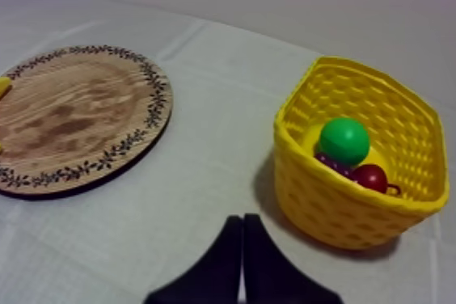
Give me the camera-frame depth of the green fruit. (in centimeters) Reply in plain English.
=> The distance between the lens and the green fruit is 35.2 cm.
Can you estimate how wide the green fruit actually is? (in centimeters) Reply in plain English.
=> Width-wise, the green fruit comes in at 6.1 cm.
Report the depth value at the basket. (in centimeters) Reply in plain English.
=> The basket appears at a camera distance of 25.6 cm.
